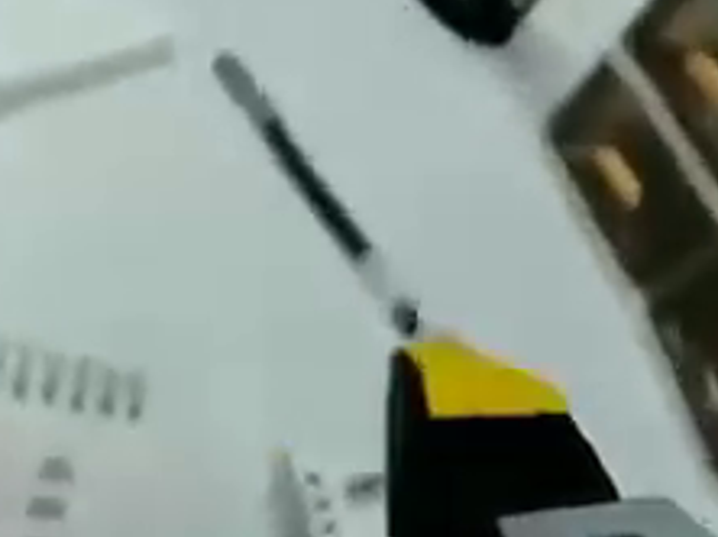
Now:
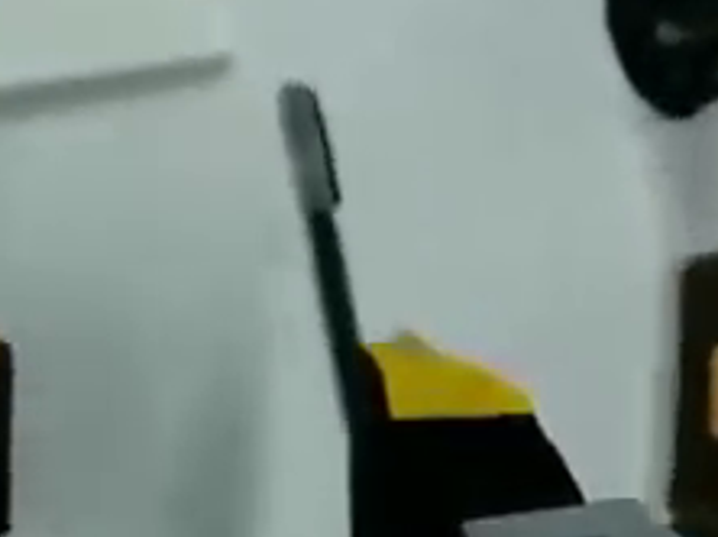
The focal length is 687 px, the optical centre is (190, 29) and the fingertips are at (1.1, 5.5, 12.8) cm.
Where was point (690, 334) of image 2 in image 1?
[574, 157]
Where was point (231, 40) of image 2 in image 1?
[173, 23]
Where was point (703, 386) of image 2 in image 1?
[600, 178]
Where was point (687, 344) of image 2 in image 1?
[576, 165]
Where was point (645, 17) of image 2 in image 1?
out of view
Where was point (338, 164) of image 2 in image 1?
[273, 97]
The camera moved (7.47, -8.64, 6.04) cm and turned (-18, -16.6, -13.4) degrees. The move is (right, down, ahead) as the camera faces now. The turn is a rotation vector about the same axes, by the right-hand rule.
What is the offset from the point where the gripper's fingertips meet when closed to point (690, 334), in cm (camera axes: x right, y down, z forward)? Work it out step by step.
In image 1: (574, 157)
Lens distortion: too large to triangulate
Estimated depth ≈ 19.7 cm
Right of the camera ≈ 19.7 cm
Down from the camera ≈ 12.1 cm
From the fingertips = (right, down, depth) - fingertips = (19.7, 12.1, 19.7) - (1.1, 5.5, 12.8) = (18.6, 6.6, 6.9) cm
Is that point where the fingertips would close? no
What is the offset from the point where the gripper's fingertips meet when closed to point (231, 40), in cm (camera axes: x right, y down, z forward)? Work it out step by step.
In image 1: (173, 23)
Lens distortion: small
Corrected for the turn = (173, 23) rotated by (18, 16.6, 13.4) degrees = (410, -184)
Shift in y = -184 - 40 = -224 px
Pixels from centre = -184 - 29 = -213 px
Depth = (focal length · move down - pixels from centre · move ahead) / shift = (687 · (-8.64) - (-213) · 6.04) / (-224) = (-5935.68 - (-1286.52)) / (-224) = -4649.16 / (-224) = 20.8 cm
Right of the camera = (x - centre x) · depth / focal length = (231 - 190) · 20.8 / 687 = 1.2 cm
Down from the camera = (y - centre y) · depth / focal length = (40 - 29) · 20.8 / 687 = 0.3 cm
From the fingertips = (right, down, depth) - fingertips = (1.2, 0.3, 20.8) - (1.1, 5.5, 12.8) = (0.1, -5.2, 8.0) cm
Is that point where the fingertips would close? no
